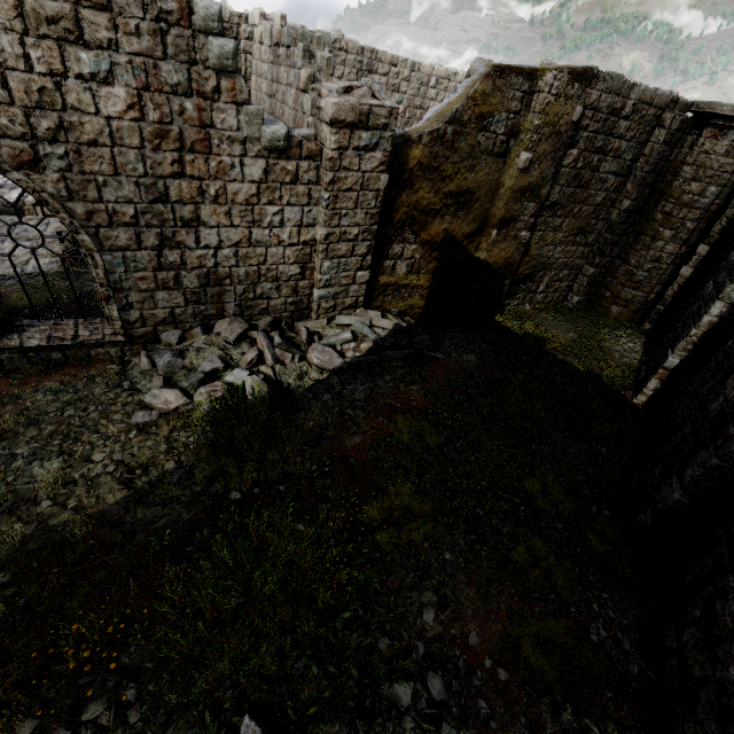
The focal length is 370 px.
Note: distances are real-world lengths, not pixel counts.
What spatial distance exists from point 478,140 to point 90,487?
32.2 feet

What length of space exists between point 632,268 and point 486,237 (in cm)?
594

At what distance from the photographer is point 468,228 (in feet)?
31.3

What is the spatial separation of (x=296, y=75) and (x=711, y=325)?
428 inches

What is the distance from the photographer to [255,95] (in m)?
13.0

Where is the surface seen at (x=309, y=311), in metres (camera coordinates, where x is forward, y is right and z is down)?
(9.20, -1.45, -1.39)

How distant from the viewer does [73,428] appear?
621 cm

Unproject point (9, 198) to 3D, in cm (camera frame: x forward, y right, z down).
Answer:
(1430, -1392, -655)

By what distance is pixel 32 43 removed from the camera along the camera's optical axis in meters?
4.88

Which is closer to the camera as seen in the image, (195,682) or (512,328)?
(195,682)

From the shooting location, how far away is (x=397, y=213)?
8414 mm

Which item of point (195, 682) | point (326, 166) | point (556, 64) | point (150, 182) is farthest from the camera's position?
point (556, 64)

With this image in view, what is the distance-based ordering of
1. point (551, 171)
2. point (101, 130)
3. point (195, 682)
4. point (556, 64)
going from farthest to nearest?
point (551, 171) → point (556, 64) → point (101, 130) → point (195, 682)

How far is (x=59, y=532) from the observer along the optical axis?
4789mm

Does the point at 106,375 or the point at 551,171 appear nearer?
the point at 106,375

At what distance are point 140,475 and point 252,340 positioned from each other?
11.6 feet

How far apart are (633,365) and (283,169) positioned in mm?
10013

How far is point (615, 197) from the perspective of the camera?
1123 cm

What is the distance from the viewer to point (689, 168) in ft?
33.8

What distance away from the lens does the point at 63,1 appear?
15.7ft

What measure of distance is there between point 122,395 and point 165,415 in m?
1.10

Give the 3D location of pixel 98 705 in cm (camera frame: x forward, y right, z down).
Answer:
(351, -257, 324)
